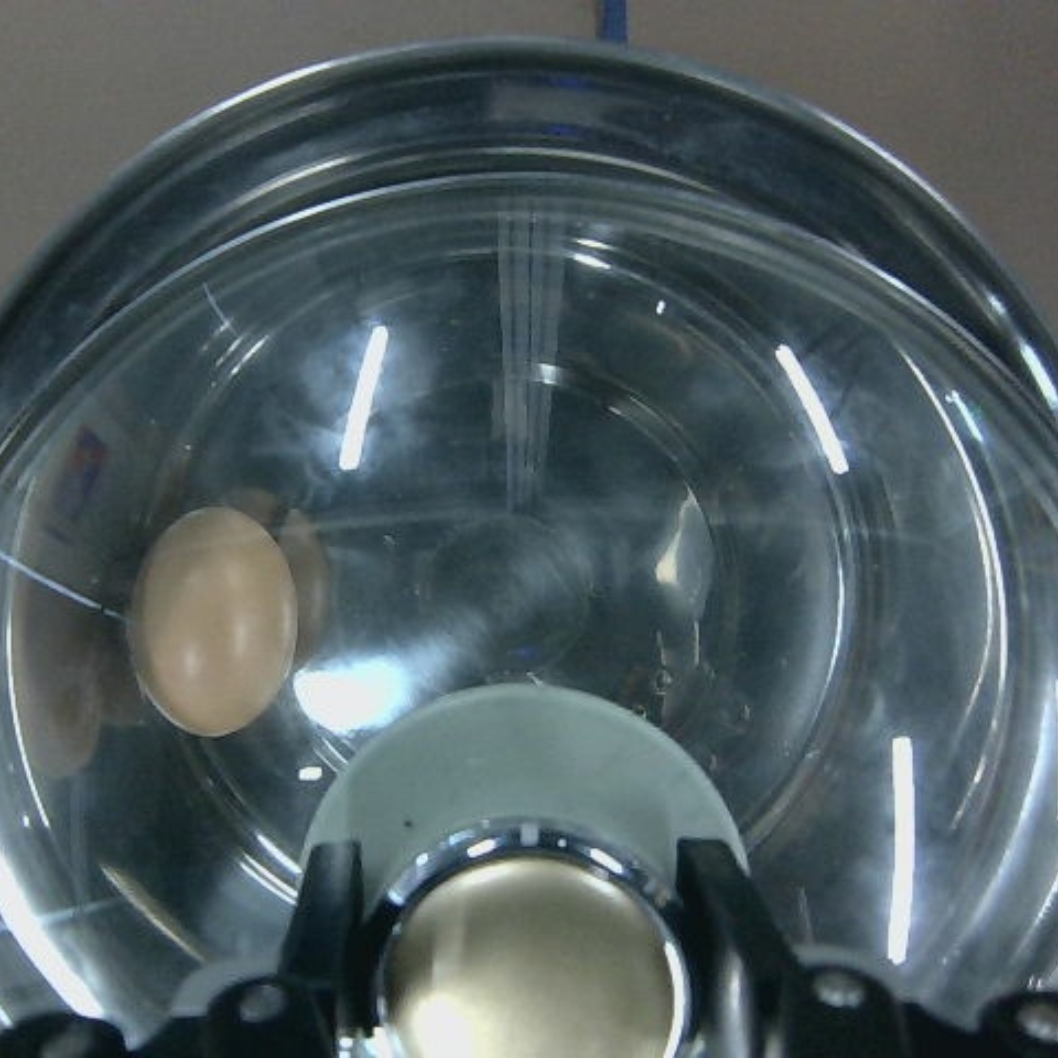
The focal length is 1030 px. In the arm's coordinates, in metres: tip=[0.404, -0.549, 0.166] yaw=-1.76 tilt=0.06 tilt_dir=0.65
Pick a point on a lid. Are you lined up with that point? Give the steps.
Lid: pixel (787, 571)
Going straight down, the gripper lands at: (516, 898)
Offset right in the picture ~ 0.077 m
Offset up in the picture ~ 0.036 m
Picture right, in the arm's axes = (cos(yaw), sin(yaw)) = (cos(-1.76), sin(-1.76)) = (-0.188, -0.982)
Picture up, in the arm's axes = (-sin(yaw), cos(yaw)) = (0.982, -0.188)
Move = offset right * picture right + offset up * picture up = 0.077 * (-0.188, -0.982) + 0.036 * (0.982, -0.188) = (0.021, -0.082) m
Goal = tip + move = (0.404, -0.549) + (0.021, -0.082) = (0.425, -0.631) m
Distance to move = sqrt(0.021**2 + (-0.082)**2) = 0.085 m
Lined up (within 0.02 m)? 0.085 >= 0.02, so no
